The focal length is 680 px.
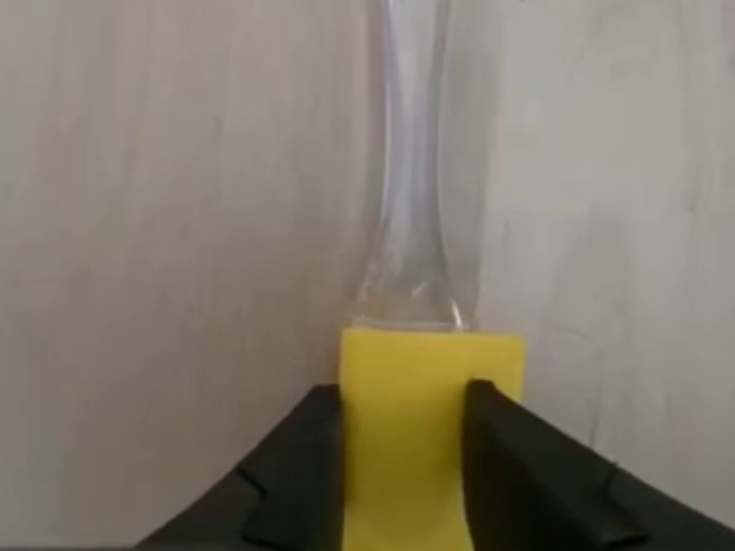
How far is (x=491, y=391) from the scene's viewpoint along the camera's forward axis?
0.095 metres

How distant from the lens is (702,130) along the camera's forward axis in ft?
0.302

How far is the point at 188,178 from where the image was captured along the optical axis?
0.278 ft

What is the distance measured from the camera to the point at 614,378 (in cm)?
9.2

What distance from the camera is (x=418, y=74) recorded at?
8.8 centimetres

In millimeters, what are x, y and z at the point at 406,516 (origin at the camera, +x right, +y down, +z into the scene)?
(5, 33, 92)

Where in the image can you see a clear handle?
(414, 126)

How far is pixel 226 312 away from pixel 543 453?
0.042m

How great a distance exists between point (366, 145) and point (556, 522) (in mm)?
49

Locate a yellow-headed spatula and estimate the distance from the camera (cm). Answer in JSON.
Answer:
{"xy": [406, 368], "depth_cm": 9.0}

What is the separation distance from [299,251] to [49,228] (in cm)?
3.2

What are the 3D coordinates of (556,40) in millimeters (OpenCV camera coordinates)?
(24, -30, 89)

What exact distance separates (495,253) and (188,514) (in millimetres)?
50

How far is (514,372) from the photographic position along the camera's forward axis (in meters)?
0.091

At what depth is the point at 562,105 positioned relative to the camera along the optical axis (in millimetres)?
90

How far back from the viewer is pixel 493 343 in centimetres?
9.1
